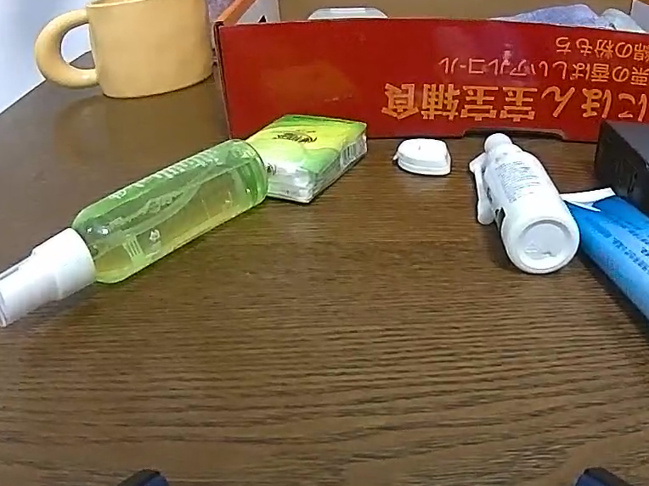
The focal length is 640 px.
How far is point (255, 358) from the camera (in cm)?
20.1
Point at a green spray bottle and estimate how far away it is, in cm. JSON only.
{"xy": [126, 227], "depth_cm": 22.6}
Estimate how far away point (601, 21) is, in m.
0.378
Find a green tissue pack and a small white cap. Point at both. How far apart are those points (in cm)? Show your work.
Green tissue pack: at (309, 155), depth: about 28.1 cm
Small white cap: at (424, 157), depth: about 30.5 cm
Offset in the image plane: about 5.4 cm
Depth offset = 30.5 - 28.1 = 2.4 cm
Distance = sqrt(offset in the image plane^2 + depth offset^2) = sqrt(5.4^2 + 2.4^2) = 5.9 cm
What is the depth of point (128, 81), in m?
0.420
